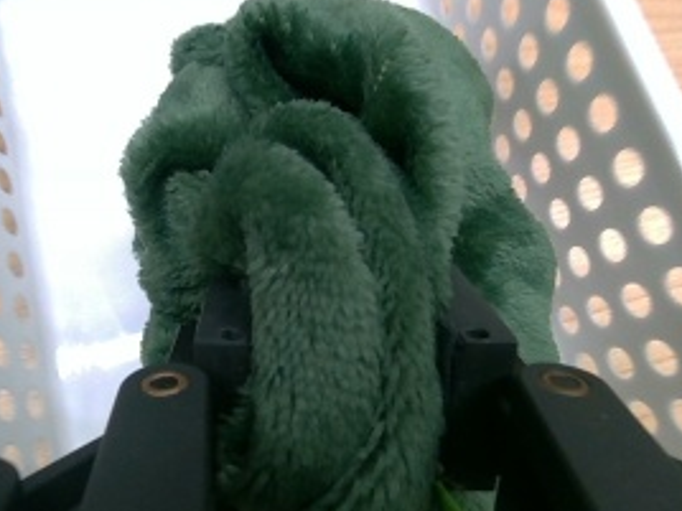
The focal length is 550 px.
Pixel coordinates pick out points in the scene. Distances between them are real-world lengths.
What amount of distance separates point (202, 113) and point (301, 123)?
0.069ft

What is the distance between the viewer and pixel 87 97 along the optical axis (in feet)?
0.616

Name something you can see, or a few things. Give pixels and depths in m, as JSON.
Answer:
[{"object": "dark green fleecy cloth", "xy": [332, 252], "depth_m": 0.066}]

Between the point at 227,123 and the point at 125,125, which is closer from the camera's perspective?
the point at 227,123

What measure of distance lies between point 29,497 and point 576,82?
5.60 inches

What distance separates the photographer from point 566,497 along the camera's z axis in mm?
60

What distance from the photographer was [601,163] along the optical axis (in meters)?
0.140

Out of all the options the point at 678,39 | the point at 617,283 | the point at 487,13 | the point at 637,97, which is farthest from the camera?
the point at 678,39

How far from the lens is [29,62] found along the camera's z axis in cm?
18.9

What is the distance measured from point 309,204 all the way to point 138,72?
0.508 ft

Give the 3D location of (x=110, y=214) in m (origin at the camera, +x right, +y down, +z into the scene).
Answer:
(-0.078, -0.014, 0.178)

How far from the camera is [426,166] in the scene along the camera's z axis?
80mm

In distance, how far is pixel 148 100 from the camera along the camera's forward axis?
0.190 meters

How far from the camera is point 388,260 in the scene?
70 millimetres

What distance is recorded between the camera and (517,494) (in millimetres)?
72

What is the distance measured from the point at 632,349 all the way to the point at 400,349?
0.102 meters

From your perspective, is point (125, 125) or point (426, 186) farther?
point (125, 125)

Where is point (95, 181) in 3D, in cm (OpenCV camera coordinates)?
(-8.4, -2.5, 18.0)
